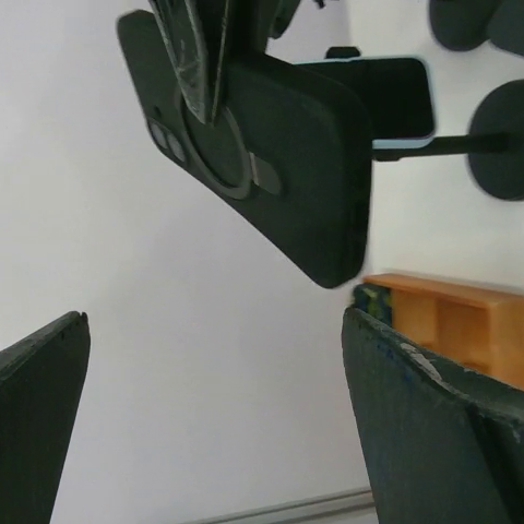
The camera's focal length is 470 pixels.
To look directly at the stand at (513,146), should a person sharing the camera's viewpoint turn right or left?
Right
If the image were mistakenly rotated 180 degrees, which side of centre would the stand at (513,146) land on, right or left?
Left
